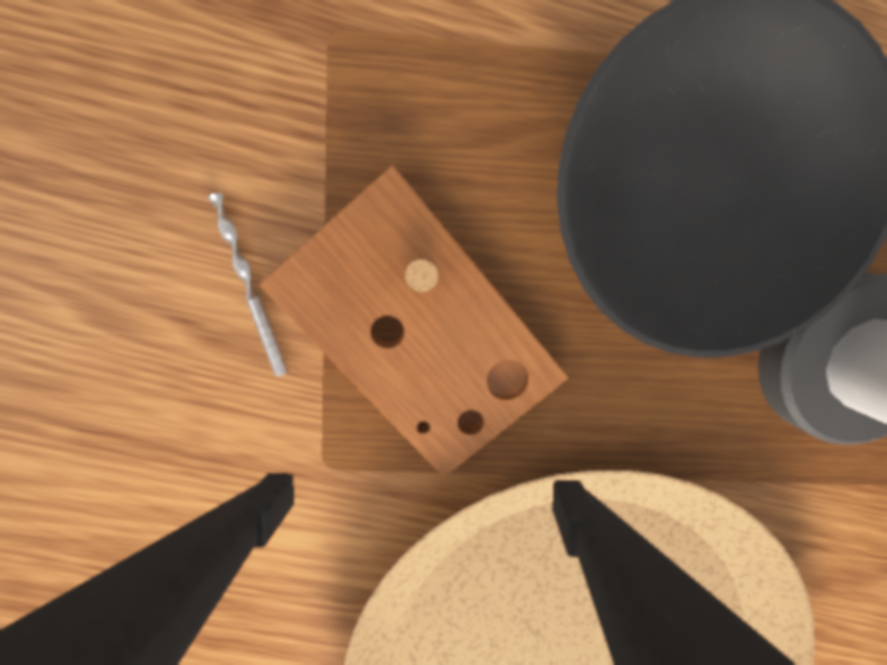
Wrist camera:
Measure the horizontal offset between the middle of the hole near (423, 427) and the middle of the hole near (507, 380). 0.048 meters
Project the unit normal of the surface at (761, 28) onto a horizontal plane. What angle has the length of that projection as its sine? 53 degrees
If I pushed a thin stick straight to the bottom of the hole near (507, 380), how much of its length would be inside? 0.006 meters
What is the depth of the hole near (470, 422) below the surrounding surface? 0.012 meters
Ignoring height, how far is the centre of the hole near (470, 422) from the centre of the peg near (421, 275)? 0.079 meters
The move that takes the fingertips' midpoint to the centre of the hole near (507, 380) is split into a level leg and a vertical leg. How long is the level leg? 0.047 meters
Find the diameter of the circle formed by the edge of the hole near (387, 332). 0.016 meters
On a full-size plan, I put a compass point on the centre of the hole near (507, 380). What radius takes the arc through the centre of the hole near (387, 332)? 0.064 meters
